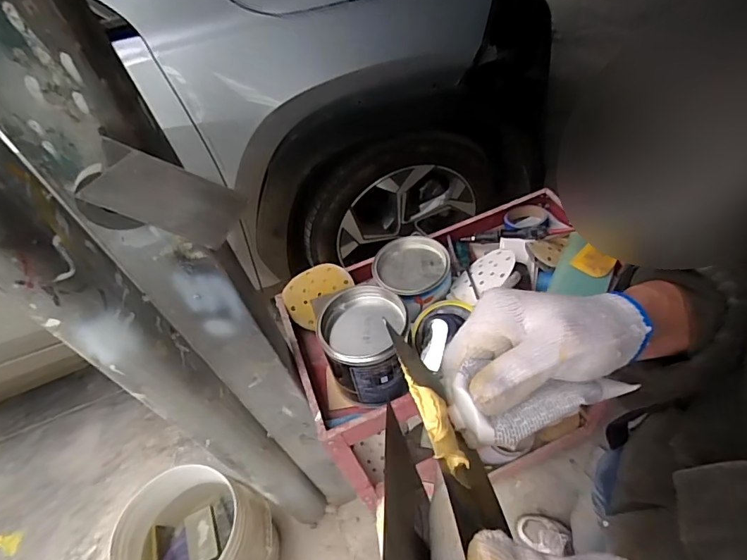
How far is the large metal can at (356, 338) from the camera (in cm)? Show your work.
Edge pixels: (363, 284), (364, 406)
Physical span ≈ 21.0 cm
Apparent span = sqrt((364 - 363)^2 + (406 - 284)^2) = 122 px
Focal length ≈ 460 px
Depth = focal length * physical span / apparent span = 460 * 21.0 / 122 = 79.2 cm
